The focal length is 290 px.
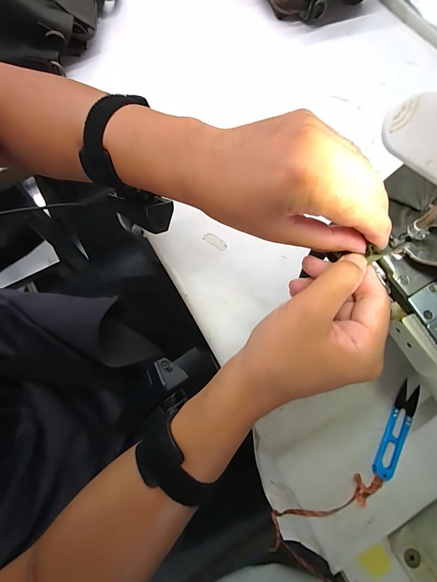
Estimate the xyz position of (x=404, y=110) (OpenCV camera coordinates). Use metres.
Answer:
(0.067, -0.065, 0.104)

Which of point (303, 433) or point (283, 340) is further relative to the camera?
point (303, 433)

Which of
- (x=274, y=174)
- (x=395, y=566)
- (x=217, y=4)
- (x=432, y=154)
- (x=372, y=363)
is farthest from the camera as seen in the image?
(x=217, y=4)

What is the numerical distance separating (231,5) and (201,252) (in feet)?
1.599

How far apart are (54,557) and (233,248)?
0.324 metres

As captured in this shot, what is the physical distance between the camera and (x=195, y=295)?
338 millimetres

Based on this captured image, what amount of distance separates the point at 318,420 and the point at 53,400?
322mm

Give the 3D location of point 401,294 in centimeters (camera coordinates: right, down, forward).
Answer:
(13.0, 0.3, 20.4)

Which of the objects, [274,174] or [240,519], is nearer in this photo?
[274,174]

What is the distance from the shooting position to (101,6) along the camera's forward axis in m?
0.463

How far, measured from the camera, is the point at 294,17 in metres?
0.489

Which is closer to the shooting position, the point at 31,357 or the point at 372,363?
the point at 372,363

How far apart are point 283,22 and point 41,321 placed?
622 mm

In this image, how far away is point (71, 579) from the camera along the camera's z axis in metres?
0.212

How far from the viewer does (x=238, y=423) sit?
0.646 ft

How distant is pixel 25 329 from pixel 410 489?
0.484 meters

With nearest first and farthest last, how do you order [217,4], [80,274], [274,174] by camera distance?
1. [274,174]
2. [217,4]
3. [80,274]

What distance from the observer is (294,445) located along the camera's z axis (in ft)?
0.959

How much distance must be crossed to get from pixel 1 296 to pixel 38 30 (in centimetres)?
37.3

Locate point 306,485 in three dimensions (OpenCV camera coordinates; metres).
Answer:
(0.086, 0.189, 0.280)

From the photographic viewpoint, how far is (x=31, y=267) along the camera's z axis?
2.131ft

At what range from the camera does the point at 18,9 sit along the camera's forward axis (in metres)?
0.375

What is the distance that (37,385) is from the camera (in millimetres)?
362
